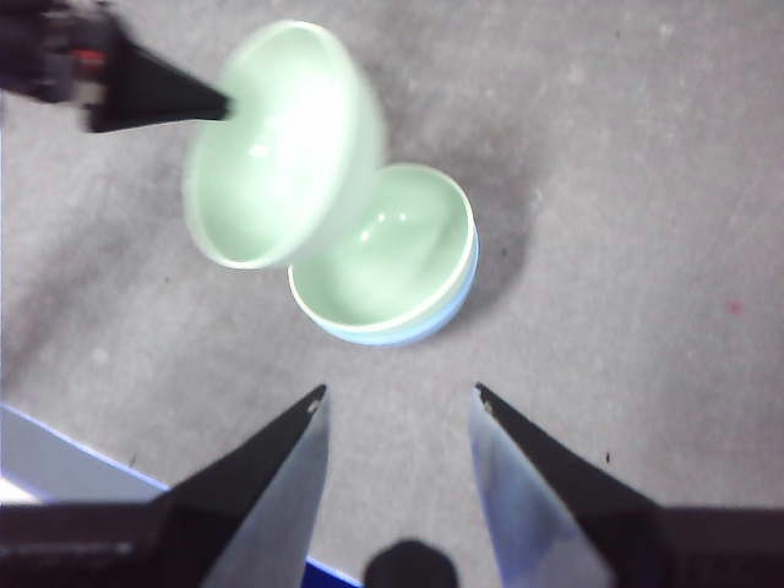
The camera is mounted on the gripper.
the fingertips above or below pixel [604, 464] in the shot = above
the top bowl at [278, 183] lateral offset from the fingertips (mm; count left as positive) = 77
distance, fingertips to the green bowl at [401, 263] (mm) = 312
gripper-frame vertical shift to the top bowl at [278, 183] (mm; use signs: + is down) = -10
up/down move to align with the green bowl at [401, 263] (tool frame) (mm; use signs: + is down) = 66
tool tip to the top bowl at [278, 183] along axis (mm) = 236
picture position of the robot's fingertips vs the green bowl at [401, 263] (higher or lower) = lower
